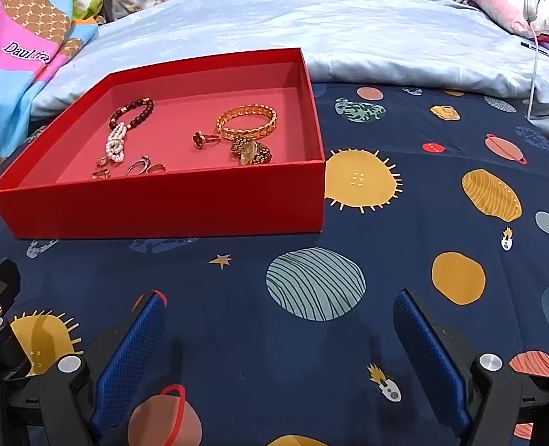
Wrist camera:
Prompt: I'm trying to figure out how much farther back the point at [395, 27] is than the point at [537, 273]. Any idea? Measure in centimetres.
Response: ~34.9 centimeters

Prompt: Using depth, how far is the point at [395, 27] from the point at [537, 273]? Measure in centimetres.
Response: ~52.8 centimeters

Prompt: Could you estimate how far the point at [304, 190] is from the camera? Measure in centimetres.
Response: ~17.0 centimeters

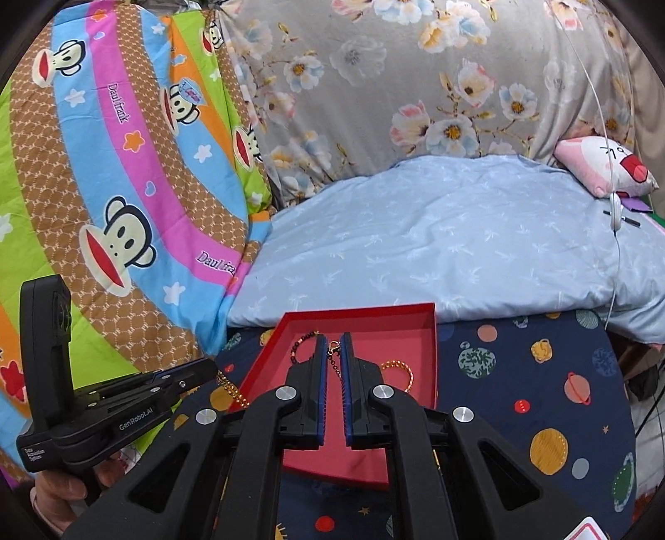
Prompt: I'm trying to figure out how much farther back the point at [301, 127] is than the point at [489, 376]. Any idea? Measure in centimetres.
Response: ~68.3 centimeters

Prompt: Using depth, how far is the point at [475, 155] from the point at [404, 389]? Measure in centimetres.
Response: ~97.8 centimeters

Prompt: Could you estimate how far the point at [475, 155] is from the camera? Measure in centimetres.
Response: ~84.5 centimeters

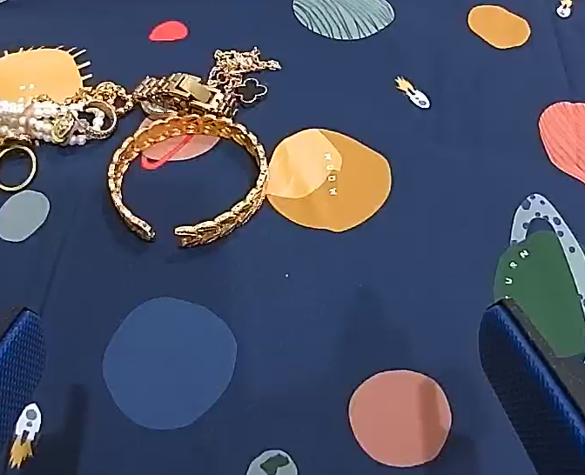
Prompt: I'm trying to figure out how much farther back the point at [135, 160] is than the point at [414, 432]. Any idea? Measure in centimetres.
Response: ~5.4 centimeters

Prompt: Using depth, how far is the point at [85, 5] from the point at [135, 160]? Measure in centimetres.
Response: ~12.1 centimeters

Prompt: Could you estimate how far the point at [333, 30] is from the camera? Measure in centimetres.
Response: ~23.9 centimeters

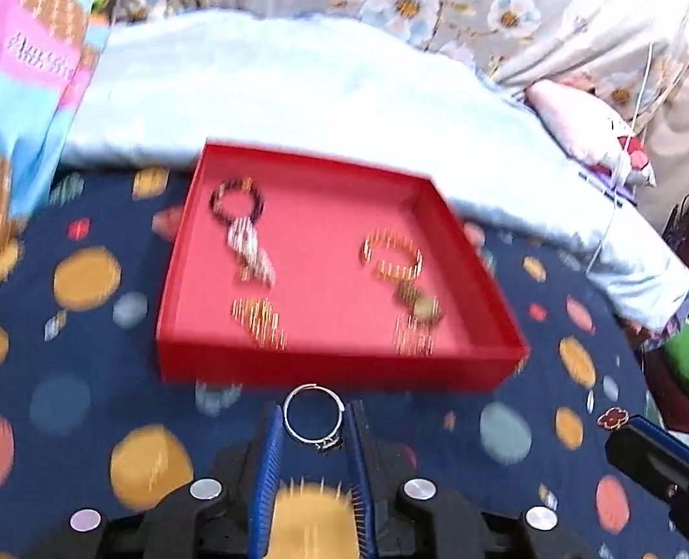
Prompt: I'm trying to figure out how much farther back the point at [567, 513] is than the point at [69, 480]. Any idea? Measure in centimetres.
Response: ~6.9 centimeters

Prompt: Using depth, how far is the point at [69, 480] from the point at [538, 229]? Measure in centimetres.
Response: ~56.3 centimeters

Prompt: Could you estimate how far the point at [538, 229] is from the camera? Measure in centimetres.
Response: ~50.0 centimeters

